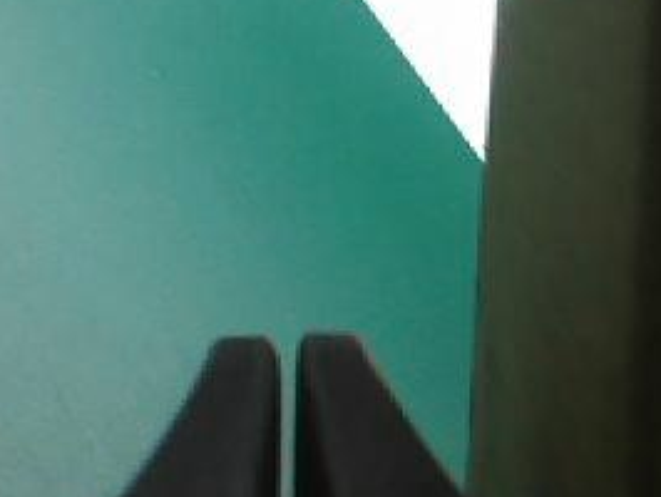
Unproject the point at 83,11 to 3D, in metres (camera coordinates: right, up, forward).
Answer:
(-0.141, 0.135, 0.686)

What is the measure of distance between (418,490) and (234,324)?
53.8cm

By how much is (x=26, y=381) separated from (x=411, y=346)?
27.1 centimetres

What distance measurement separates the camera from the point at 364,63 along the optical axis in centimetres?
88.9

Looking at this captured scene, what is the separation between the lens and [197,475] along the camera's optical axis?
0.298ft

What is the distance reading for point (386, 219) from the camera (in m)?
0.79

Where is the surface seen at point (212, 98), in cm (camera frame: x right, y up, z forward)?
(-7.1, 9.0, 72.7)

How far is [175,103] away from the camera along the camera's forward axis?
0.70 meters

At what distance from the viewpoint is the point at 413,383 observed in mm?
704

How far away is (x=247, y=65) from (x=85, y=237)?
0.758 ft

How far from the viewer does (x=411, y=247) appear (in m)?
0.79

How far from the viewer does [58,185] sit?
1.936ft

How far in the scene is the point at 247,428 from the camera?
100 millimetres

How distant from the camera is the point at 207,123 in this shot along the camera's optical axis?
2.323 ft

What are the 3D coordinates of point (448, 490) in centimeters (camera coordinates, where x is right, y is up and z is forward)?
(0.8, -1.7, 9.1)

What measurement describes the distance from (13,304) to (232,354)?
436 millimetres
